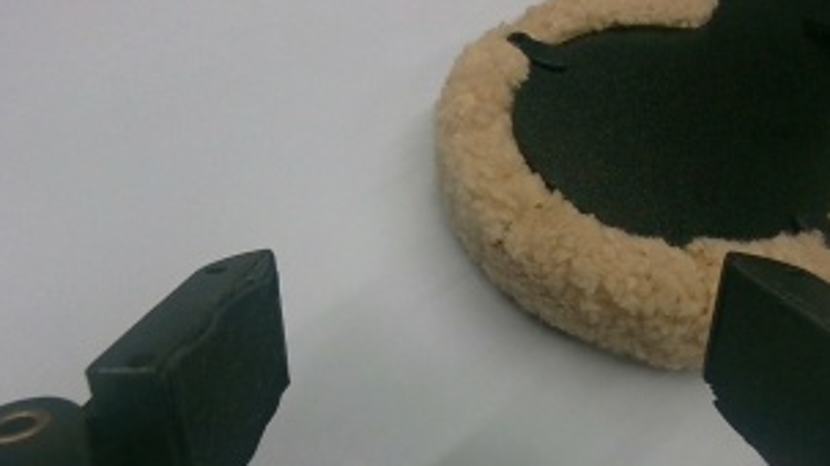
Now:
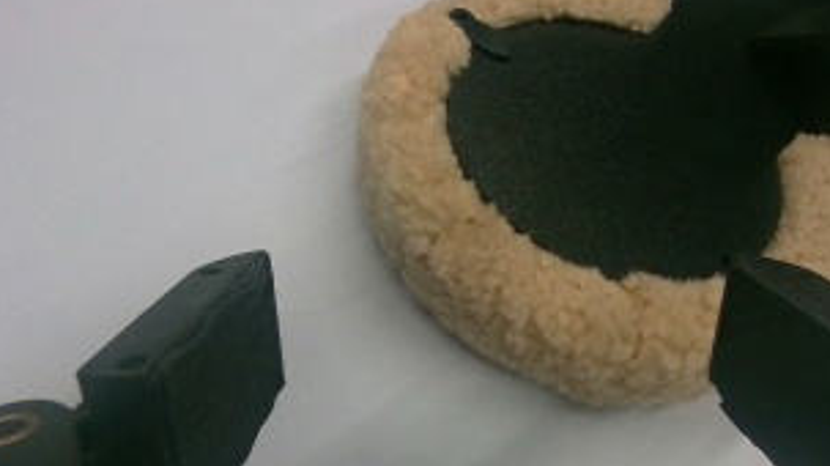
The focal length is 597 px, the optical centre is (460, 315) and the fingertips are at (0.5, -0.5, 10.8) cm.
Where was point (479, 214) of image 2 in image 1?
[546, 201]
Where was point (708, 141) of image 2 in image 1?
[766, 115]
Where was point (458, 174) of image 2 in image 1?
[525, 169]
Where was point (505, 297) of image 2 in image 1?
[575, 268]
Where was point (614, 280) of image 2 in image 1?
[679, 246]
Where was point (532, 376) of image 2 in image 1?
[610, 345]
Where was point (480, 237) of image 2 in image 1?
[548, 219]
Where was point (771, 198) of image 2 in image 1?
out of view
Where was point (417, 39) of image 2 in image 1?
[480, 62]
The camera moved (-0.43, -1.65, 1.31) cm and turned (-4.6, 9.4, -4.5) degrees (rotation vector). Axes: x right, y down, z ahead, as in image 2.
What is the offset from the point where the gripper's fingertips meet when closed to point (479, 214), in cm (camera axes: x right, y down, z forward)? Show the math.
Match in image 1: (546, 201)
Lens distortion: small
With the camera's turn undone = (546, 201) rotated by (4.6, -9.4, 4.5) degrees = (459, 155)
Parallax in y = 155 - 214 = -59 px
Pixels from centre = 155 - 315 = -160 px
Depth = (focal length * move down - pixels from centre * move ahead) / parallax = (597 * (-1.65) - (-160) * 1.31) / (-59) = (-985.05 - (-209.6)) / (-59) = -775.45 / (-59) = 13.1 cm
Right of the camera = (x - centre x) * depth / focal length = (479 - 460) * 13.1 / 597 = 0.4 cm
Down from the camera = (y - centre y) * depth / focal length = (214 - 315) * 13.1 / 597 = -2.2 cm
From the fingertips = (right, down, depth) - fingertips = (0.4, -2.2, 13.1) - (0.5, -0.5, 10.8) = (-0.1, -1.7, 2.3) cm
Between the fingers? no
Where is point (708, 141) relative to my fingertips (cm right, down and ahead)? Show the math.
Match in image 1: (766, 115)
Lens distortion: small
With the camera's turn undone = (766, 115) rotated by (4.6, -9.4, 4.5) degrees = (673, 96)
Parallax in y = 96 - 141 = -45 px
Pixels from centre = 96 - 315 = -219 px
Depth = (focal length * move down - pixels from centre * move ahead) / parallax = (597 * (-1.65) - (-219) * 1.31) / (-45) = (-985.05 - (-286.89)) / (-45) = -698.16 / (-45) = 15.5 cm
Right of the camera = (x - centre x) * depth / focal length = (708 - 460) * 15.5 / 597 = 6.4 cm
Down from the camera = (y - centre y) * depth / focal length = (141 - 315) * 15.5 / 597 = -4.5 cm
From the fingertips = (right, down, depth) - fingertips = (6.4, -4.5, 15.5) - (0.5, -0.5, 10.8) = (5.9, -4.0, 4.7) cm
Between the fingers? no
